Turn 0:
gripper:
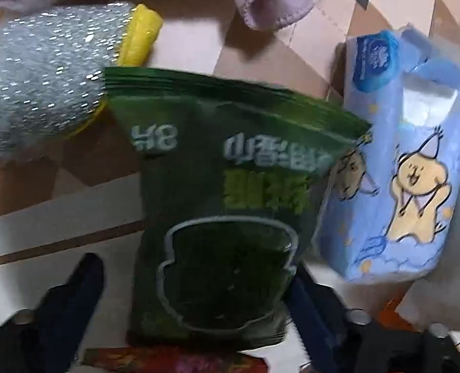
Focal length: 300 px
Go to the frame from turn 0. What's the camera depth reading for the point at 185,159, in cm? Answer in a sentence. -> From the look of it, the point at 185,159 is 6.7 centimeters from the camera.
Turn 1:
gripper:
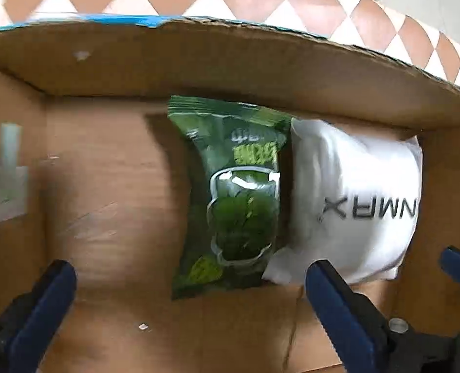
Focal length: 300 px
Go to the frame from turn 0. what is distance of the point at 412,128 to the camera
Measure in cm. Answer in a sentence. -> Looking through the camera, the point at 412,128 is about 8.1 centimeters away.
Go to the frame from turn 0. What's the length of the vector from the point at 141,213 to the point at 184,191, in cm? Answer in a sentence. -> The point at 141,213 and the point at 184,191 sit about 4.3 centimeters from each other.
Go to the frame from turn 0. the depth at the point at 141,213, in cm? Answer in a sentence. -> From where the picture was taken, the point at 141,213 is about 10.6 centimeters away.
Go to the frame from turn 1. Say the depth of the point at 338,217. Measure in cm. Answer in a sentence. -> The z-distance from the camera to the point at 338,217 is 16.9 centimeters.
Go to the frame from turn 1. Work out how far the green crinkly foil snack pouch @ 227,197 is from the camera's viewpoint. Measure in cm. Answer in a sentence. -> The z-distance from the camera to the green crinkly foil snack pouch @ 227,197 is 16.8 centimeters.
